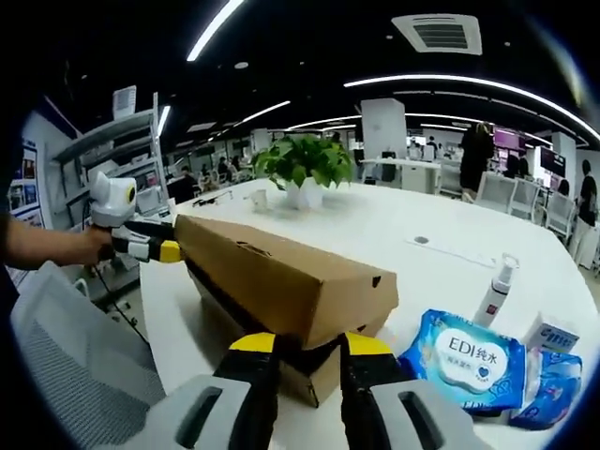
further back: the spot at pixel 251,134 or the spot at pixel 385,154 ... spot at pixel 251,134
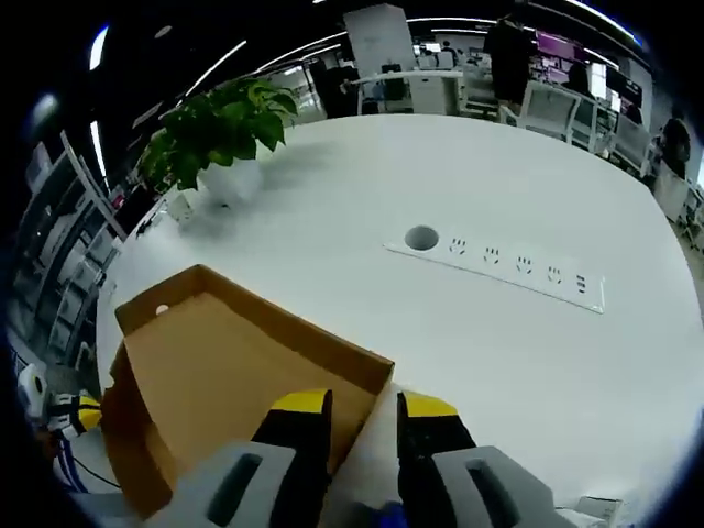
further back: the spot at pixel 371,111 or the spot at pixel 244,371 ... spot at pixel 371,111
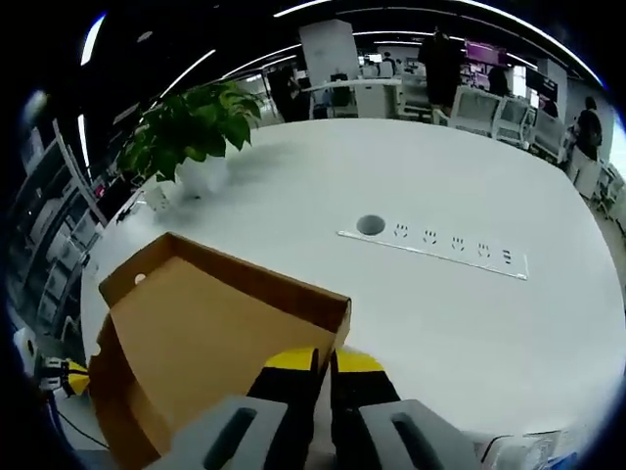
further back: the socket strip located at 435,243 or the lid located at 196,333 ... socket strip
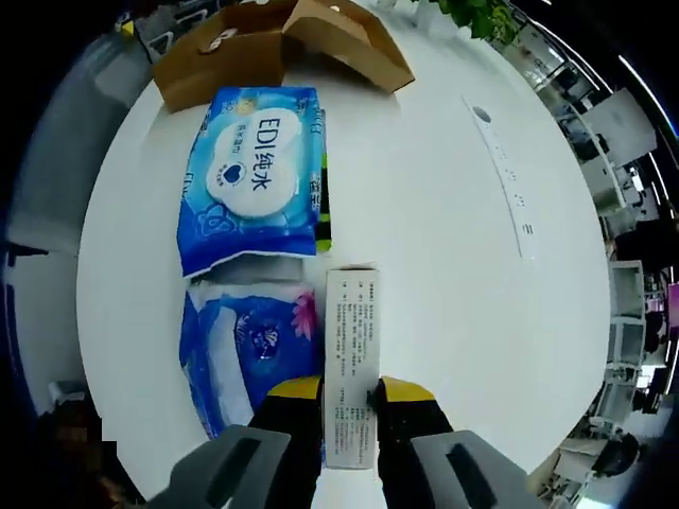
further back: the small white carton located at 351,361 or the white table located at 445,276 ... white table
